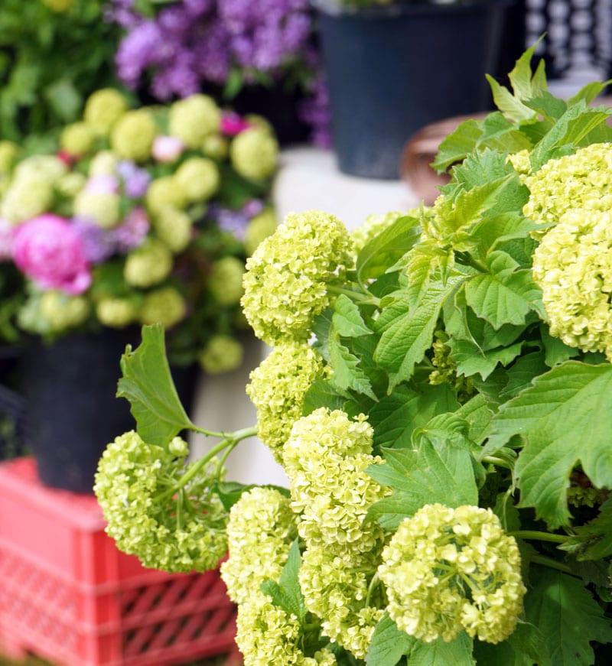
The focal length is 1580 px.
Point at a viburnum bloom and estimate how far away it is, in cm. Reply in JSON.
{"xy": [453, 574], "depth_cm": 76.5}
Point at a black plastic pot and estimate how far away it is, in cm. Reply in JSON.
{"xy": [79, 404], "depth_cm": 222.1}
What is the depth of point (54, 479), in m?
2.269
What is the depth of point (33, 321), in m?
2.150
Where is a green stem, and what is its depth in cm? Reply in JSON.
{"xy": [208, 457], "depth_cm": 93.2}
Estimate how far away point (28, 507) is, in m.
2.165
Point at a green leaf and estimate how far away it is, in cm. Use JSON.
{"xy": [152, 390], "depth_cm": 94.1}
